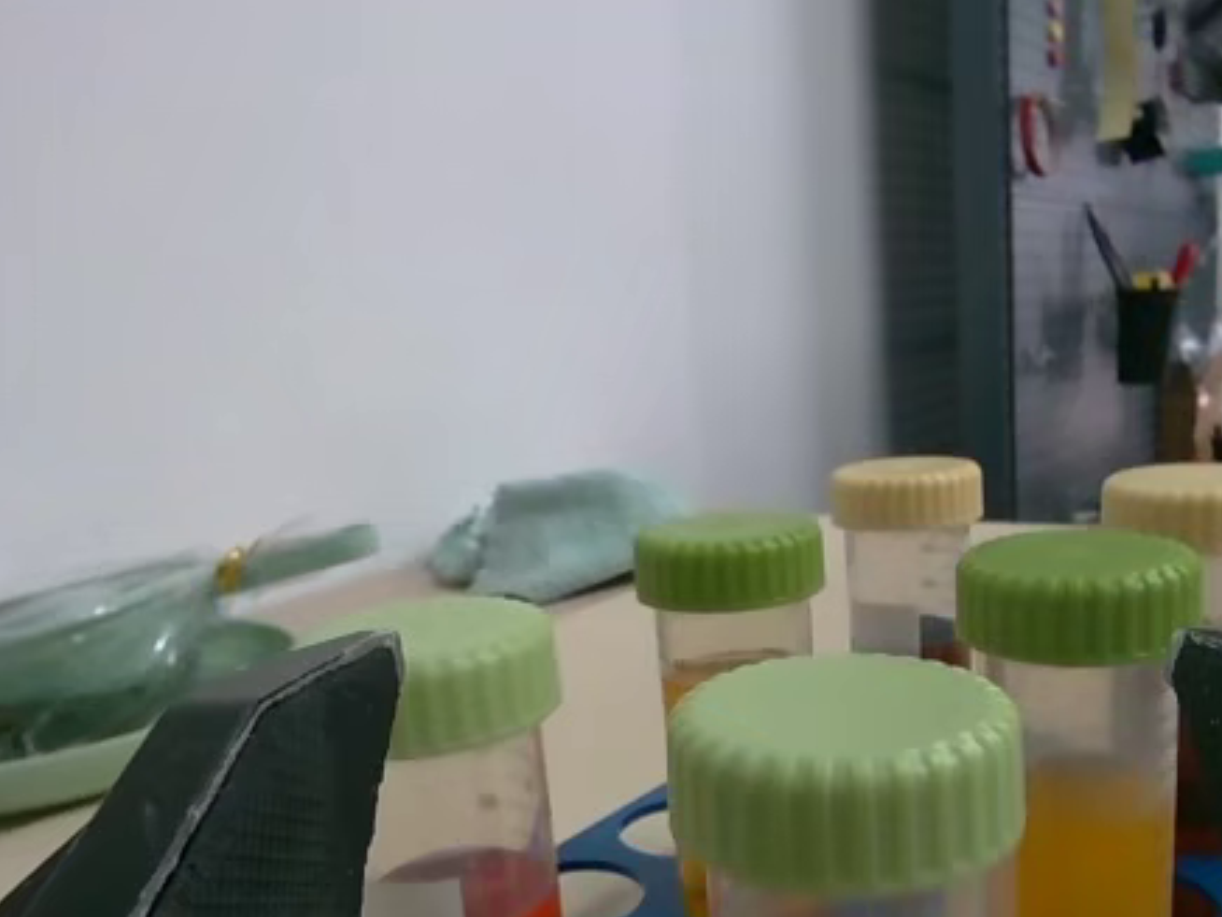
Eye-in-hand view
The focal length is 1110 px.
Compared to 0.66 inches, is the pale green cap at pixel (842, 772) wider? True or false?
True
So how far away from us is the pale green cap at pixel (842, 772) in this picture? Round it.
10 centimetres or so.
